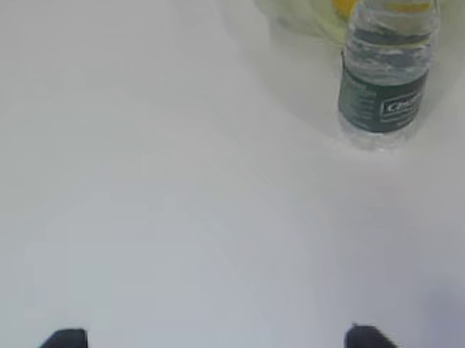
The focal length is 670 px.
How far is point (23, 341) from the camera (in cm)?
48.0
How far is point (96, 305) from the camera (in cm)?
48.8
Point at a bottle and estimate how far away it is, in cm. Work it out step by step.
Position in the image: (395, 17)
Endpoints: (348, 24), (435, 44)
Size in pixels = sqrt((435 - 348)^2 + (44 - 24)^2) = 89 px
Real size ≈ 5.7 cm
Depth = focal length * real size / size in pixels = 670 * 5.7 / 89 = 42.9 cm
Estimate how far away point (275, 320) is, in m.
0.464
